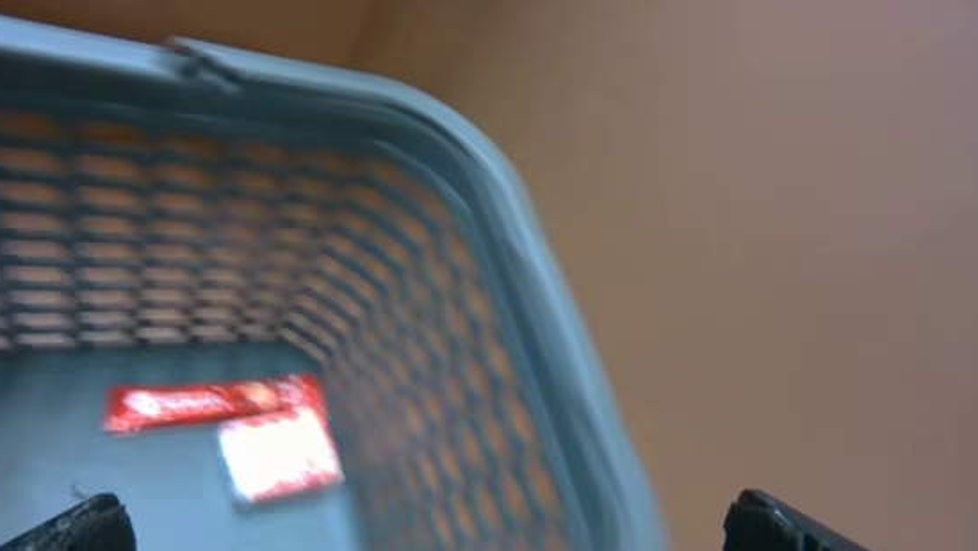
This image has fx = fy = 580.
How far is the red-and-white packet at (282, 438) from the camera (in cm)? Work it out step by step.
Actual size ≈ 8.1 cm
Endpoints: (224, 453), (327, 427)
Size in the image = sqrt((327 - 224)^2 + (453 - 427)^2) = 106 px
Distance = focal length * actual size / size in the image = 580 * 8.1 / 106 = 44.3 cm
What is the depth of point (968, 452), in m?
0.36
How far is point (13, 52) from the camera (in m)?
0.23
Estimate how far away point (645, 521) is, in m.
0.26
